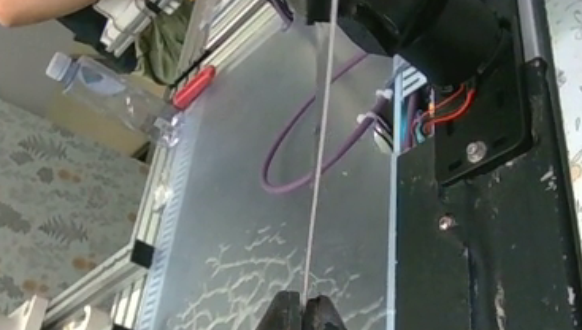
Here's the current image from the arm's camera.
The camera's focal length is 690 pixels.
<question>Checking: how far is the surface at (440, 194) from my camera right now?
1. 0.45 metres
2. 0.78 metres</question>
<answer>1.</answer>
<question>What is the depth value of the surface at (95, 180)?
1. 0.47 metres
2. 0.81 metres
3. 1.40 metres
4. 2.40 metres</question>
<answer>4.</answer>
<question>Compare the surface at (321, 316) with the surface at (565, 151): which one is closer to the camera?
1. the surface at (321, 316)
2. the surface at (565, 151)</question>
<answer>1.</answer>
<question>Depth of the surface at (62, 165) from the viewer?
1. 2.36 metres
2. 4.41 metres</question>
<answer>1.</answer>
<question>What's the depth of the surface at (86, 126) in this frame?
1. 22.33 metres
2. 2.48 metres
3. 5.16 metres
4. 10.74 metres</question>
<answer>2.</answer>
